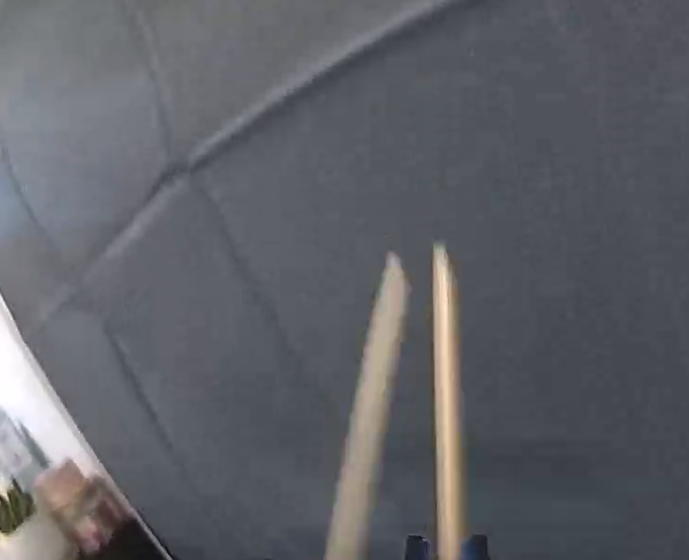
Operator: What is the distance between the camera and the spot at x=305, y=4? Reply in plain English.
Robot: The distance between the lens and the spot at x=305, y=4 is 9.7 inches.
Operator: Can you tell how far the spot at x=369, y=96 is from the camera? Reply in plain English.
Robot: The spot at x=369, y=96 appears at a camera distance of 9.8 inches.
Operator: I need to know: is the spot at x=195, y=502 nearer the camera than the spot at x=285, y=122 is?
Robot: Nope
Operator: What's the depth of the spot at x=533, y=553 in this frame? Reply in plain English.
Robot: The depth of the spot at x=533, y=553 is 11.9 inches.
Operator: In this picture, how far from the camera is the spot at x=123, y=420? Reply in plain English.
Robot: In camera coordinates, the spot at x=123, y=420 has a depth of 19.6 inches.
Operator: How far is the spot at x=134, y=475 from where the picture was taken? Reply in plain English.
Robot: Seen from the camera, the spot at x=134, y=475 lies at a depth of 21.3 inches.
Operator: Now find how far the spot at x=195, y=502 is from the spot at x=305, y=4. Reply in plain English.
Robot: The straight-line distance between the spot at x=305, y=4 and the spot at x=195, y=502 is 16.6 inches.
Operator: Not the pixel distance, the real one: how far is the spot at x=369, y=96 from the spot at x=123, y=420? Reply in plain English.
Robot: The segment joining the spot at x=369, y=96 and the spot at x=123, y=420 has a length of 15.2 inches.
